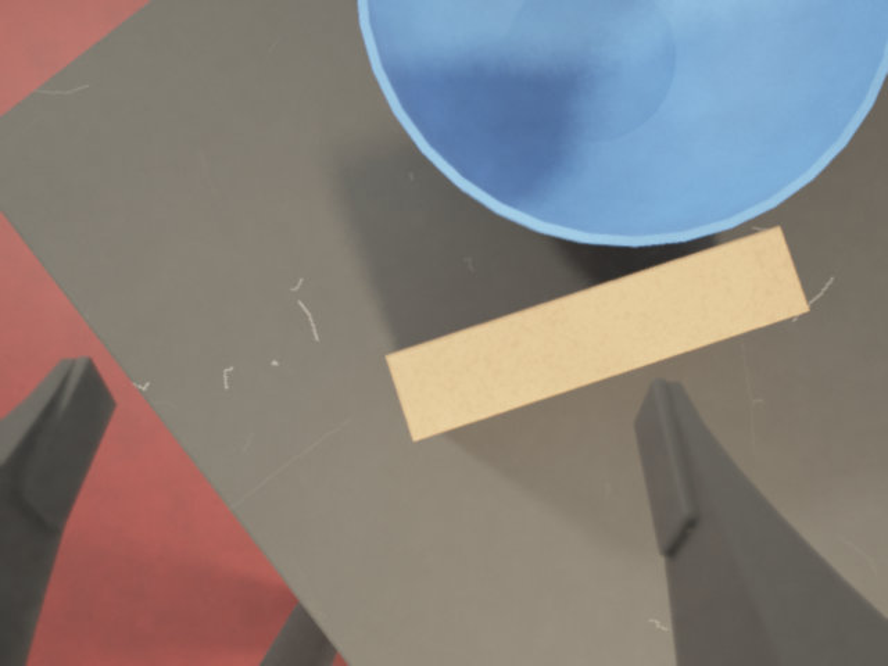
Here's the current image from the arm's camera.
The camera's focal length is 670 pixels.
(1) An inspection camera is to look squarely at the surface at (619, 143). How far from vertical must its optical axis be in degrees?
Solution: 12
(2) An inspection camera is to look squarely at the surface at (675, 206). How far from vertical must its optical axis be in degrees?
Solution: 56
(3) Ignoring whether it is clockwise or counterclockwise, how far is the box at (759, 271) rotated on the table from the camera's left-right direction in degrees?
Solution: 18
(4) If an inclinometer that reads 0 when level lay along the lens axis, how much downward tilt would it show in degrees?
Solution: 88
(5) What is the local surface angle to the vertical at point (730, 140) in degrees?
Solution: 43
